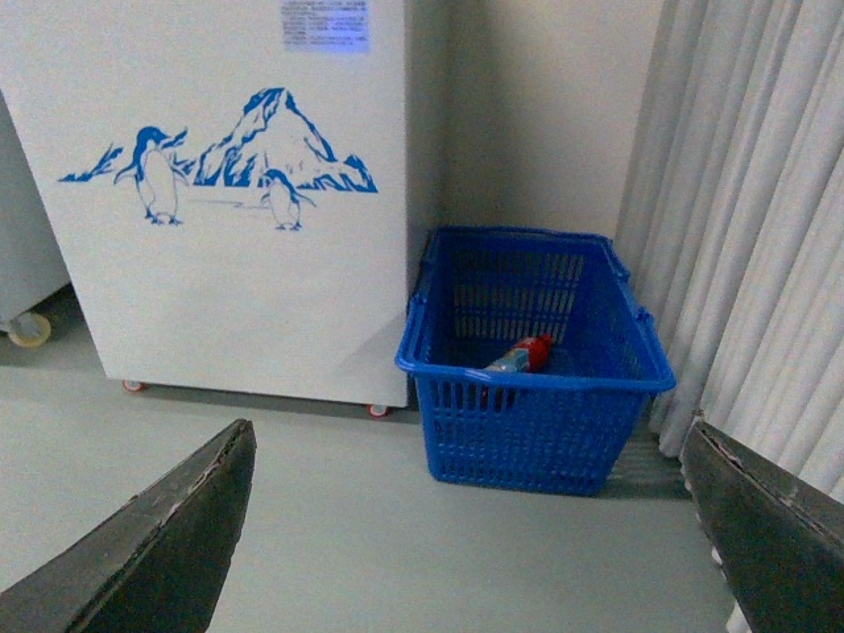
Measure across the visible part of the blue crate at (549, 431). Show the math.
True size ≈ 32.8 cm
Opposite edges: (399, 347), (671, 373)
Size in pixels = √((671 - 399)² + (373 - 347)²) = 273 px
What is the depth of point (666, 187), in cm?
87.3
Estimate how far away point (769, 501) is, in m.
0.079
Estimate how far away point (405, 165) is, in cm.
66.8
